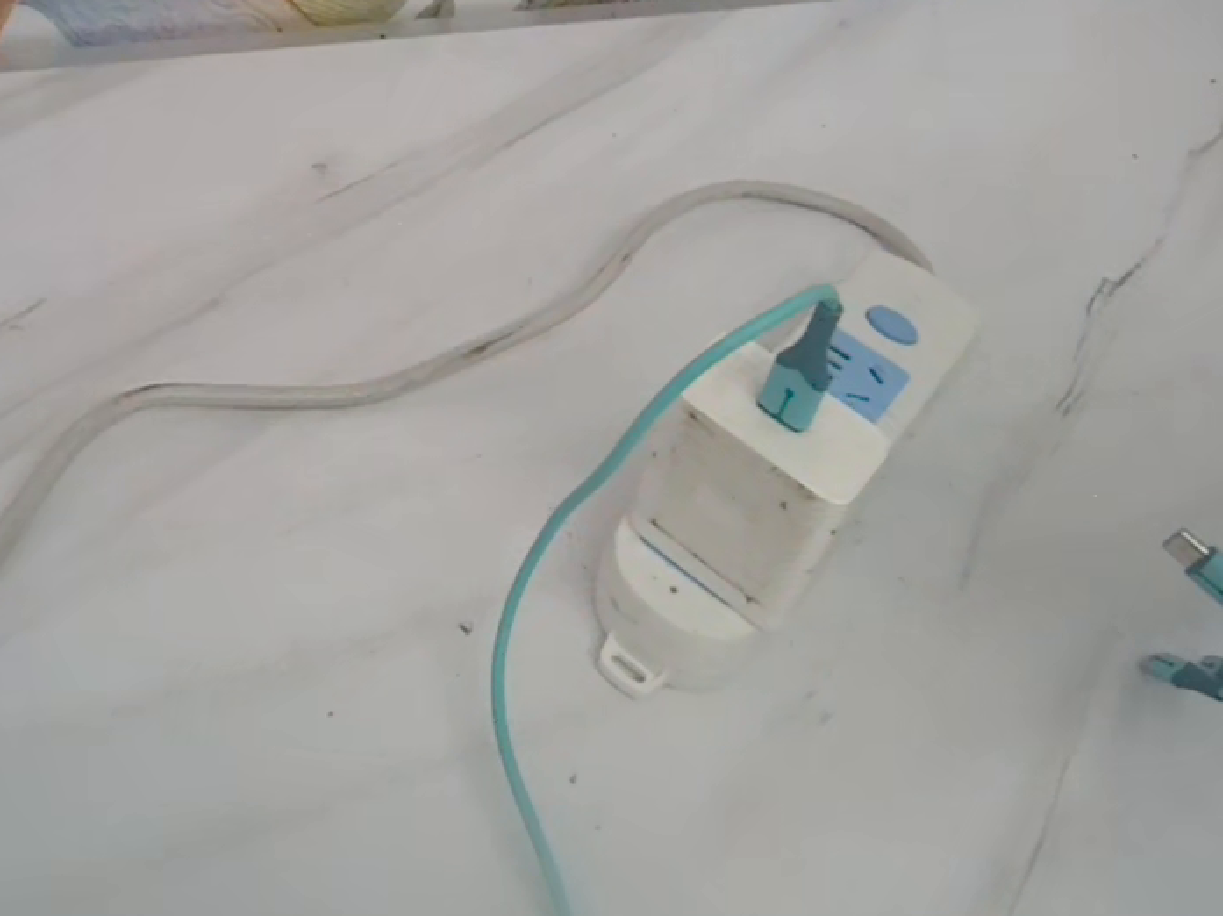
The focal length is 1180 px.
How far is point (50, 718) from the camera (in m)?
0.305
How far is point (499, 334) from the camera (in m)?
0.422
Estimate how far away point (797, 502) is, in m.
0.296
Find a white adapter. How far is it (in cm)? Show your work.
Pixel: (746, 499)
Endpoints: (676, 414), (841, 525)
Apparent size = √((841 - 676)² + (525 - 414)²) = 199 px
Physical size ≈ 4.9 cm
Depth = focal length × physical size / apparent size = 1180 × 4.9 / 199 = 29.1 cm
